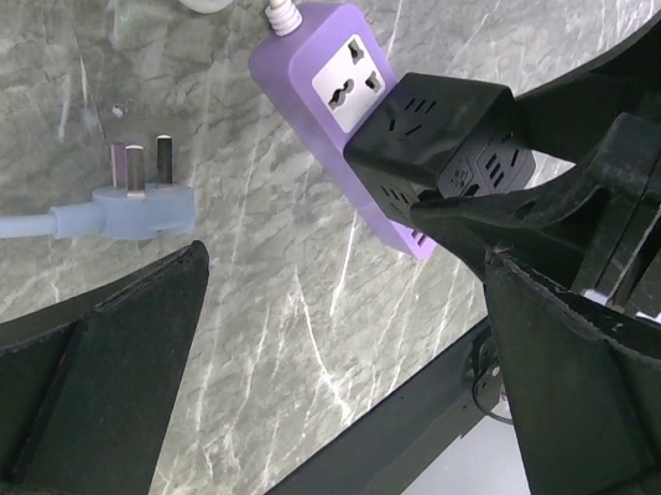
Q: How far must the arm move sideways so the gripper is aligned with the loose blue-grey plug near (x=138, y=204) (m)?
A: Left: 0.076 m
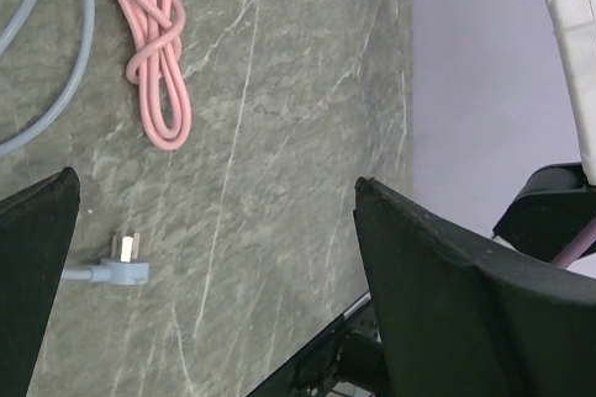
Q: How far must the arm move sideways so the gripper is aligned with the plug near (x=119, y=266) (m)?
A: Left: 0.076 m
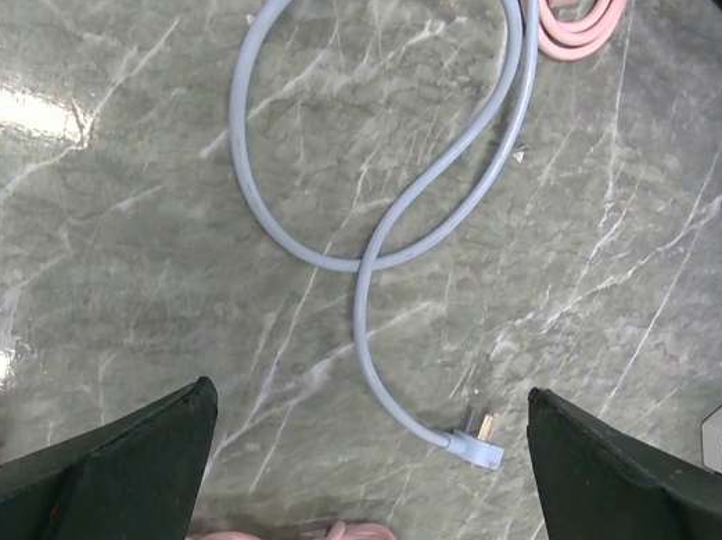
Q: How far must the arm move sideways so the gripper is aligned with the free plug near (x=477, y=443) (m)?
A: Right: 0.060 m
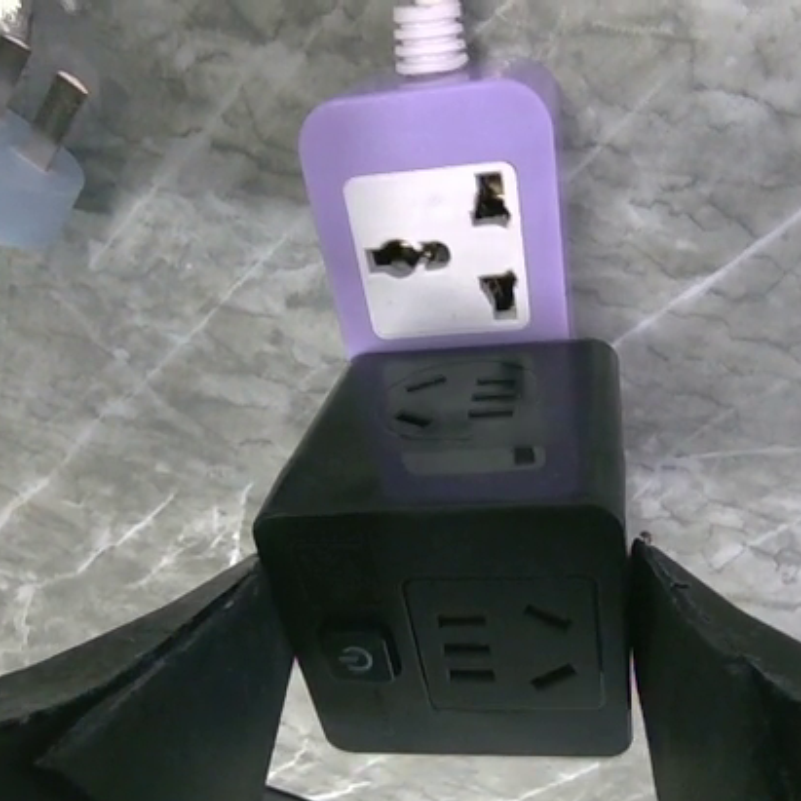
Q: How far must the arm move sideways so the gripper is aligned with the black cube plug near (x=474, y=653) (m)?
A: Right: 0.003 m
